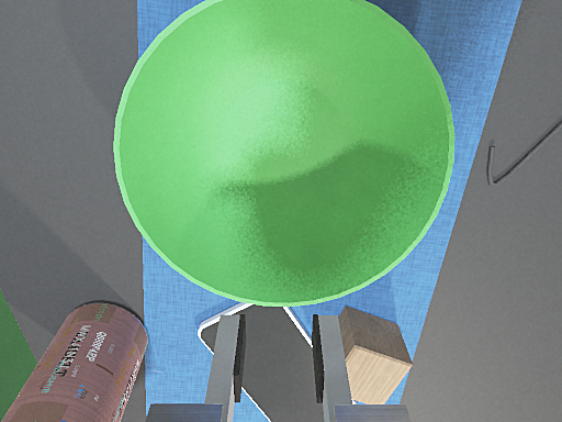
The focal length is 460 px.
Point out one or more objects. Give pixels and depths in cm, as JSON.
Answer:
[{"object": "bowl", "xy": [283, 147], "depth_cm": 30.0}, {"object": "phone", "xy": [274, 362], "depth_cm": 37.3}, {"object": "cube", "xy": [372, 355], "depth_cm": 32.1}, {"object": "can", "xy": [85, 368], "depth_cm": 29.2}]

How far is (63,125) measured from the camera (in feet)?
0.970

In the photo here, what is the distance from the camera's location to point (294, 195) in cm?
31.4

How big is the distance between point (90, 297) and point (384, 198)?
234 millimetres

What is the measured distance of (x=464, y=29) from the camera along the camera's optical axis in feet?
0.900

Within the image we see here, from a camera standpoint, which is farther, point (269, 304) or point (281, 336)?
point (281, 336)

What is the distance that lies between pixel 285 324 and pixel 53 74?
237mm

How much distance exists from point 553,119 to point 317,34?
6.64 inches

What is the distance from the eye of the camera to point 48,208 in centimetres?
32.0

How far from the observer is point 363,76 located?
26.9 centimetres

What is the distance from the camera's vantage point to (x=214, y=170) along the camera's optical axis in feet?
0.997

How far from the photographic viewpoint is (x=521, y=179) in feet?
1.041

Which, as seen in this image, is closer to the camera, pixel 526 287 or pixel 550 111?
pixel 550 111

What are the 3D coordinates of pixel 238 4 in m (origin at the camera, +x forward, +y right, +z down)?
(0.225, -0.021, -0.101)

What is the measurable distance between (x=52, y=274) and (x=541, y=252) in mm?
367

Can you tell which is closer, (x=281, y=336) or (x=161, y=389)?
(x=281, y=336)

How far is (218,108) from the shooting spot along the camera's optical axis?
0.287m

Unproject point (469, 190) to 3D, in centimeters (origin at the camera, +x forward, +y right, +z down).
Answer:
(32.0, 13.2, -1.4)
